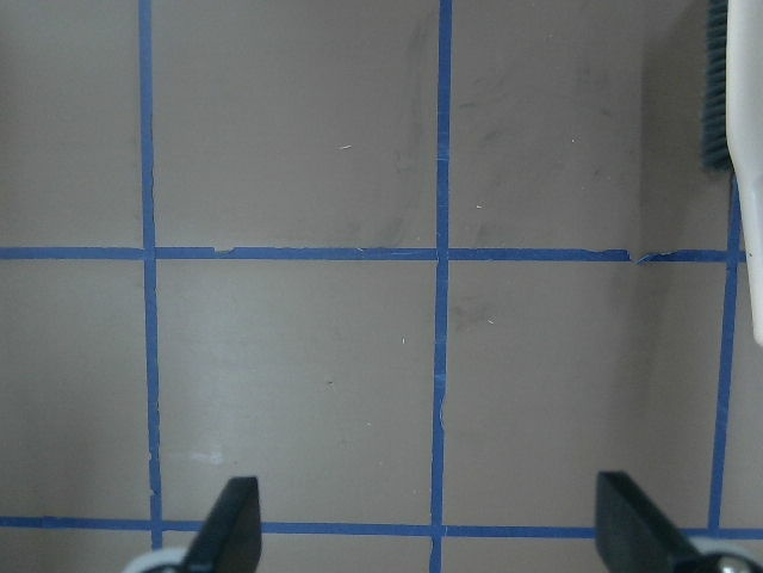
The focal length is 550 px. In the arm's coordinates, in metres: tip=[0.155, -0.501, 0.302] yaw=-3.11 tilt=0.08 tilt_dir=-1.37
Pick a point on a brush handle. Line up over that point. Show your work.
Brush handle: pixel (740, 136)
Going straight down, the gripper lands at: (407, 348)
Offset right in the picture ≈ 0.240 m
Offset up in the picture ≈ 0.153 m
Picture right, in the arm's axes = (cos(yaw), sin(yaw)) = (cos(-3.11), sin(-3.11)) = (-1.000, -0.032)
Picture up, in the arm's axes = (-sin(yaw), cos(yaw)) = (0.032, -1.000)
Move = offset right × picture right + offset up × picture up = 0.240 × (-1.000, -0.032) + 0.153 × (0.032, -1.000) = (-0.235, -0.161) m
Target = tip + move = (0.155, -0.501) + (-0.235, -0.161) = (-0.080, -0.662) m
Distance to move = √((-0.235)² + (-0.161)²) = 0.285 m
Lined up before the move (within 0.02 m)? 0.285 ≥ 0.02, so no
